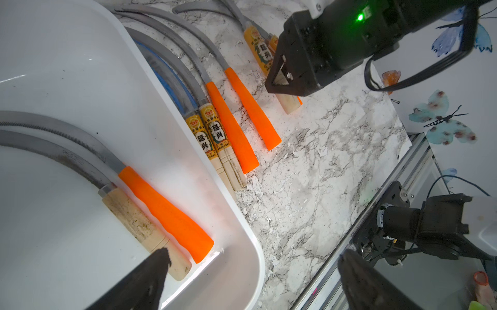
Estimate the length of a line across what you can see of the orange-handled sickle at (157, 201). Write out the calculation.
True span ≈ 14.8 cm
Endpoints: (126, 166), (206, 254)
Span in pixels = √((206 - 126)² + (254 - 166)²) = 119 px
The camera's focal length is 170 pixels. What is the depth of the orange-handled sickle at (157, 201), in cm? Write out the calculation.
Distance = focal length × true span / span in pixels = 170 × 14.8 / 119 = 21.1 cm
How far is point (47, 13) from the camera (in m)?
0.166
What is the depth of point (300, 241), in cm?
31.0
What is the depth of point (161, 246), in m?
0.210
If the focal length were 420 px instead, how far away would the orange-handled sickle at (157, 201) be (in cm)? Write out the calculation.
Distance = focal length × true span / span in pixels = 420 × 14.8 / 119 = 52.2 cm
